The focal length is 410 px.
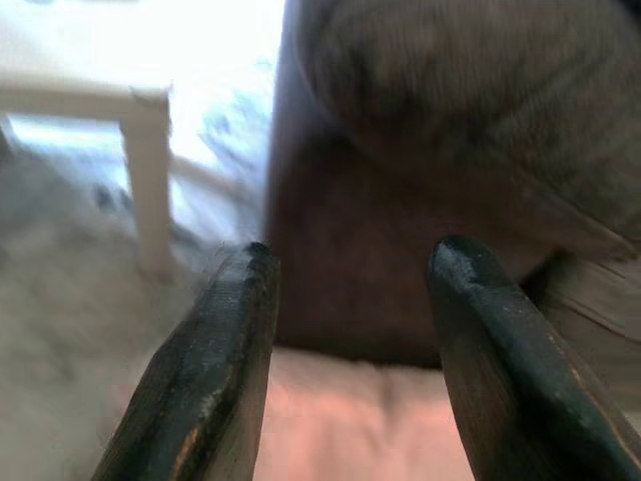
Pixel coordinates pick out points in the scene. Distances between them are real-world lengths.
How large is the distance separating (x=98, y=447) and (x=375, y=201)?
484 millimetres

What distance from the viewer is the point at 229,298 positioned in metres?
0.070

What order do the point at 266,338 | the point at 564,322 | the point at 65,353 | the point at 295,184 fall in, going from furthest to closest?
the point at 65,353 > the point at 564,322 > the point at 295,184 > the point at 266,338

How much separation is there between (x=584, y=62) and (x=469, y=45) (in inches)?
1.95

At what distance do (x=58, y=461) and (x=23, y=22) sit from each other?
48.9 centimetres

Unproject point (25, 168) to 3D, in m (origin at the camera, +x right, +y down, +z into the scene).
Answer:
(-0.577, -0.129, 0.775)

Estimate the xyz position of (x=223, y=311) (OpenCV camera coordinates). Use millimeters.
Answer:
(-17, 12, 67)

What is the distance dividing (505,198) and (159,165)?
0.412 meters

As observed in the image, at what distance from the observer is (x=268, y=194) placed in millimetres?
286

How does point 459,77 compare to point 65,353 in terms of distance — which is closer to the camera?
point 459,77

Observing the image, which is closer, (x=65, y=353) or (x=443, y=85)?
(x=443, y=85)

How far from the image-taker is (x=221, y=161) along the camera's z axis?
867mm

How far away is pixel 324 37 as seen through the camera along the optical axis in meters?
0.177

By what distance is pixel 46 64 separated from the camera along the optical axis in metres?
0.384

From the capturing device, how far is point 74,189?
2.522 ft

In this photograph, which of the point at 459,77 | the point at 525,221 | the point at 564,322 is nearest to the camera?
the point at 459,77

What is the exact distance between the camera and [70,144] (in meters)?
0.814

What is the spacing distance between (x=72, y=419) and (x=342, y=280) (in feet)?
1.403

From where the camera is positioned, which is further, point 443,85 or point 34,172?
point 34,172

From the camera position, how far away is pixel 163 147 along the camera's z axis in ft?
1.527

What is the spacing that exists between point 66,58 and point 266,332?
445 millimetres

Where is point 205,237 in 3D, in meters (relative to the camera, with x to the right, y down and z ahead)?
(-0.219, 0.003, 0.742)

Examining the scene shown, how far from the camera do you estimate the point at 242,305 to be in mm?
68
